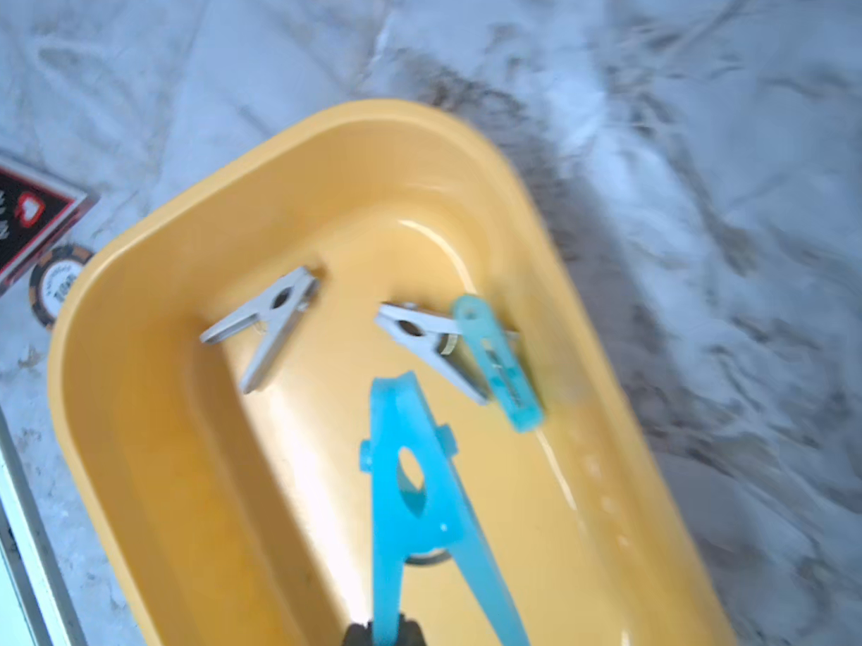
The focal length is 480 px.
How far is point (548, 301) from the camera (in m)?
0.144
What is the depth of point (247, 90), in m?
0.210
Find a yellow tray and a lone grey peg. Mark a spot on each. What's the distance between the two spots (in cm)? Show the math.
Yellow tray: pixel (130, 425), depth ≈ 18.2 cm
Lone grey peg: pixel (269, 325), depth ≈ 19.9 cm
Offset across the image ≈ 6.2 cm
Depth offset = 19.9 - 18.2 = 1.7 cm
Distance = sqrt(offset across the image^2 + depth offset^2) = sqrt(6.2^2 + 1.7^2) = 6.4 cm
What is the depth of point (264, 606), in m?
0.209
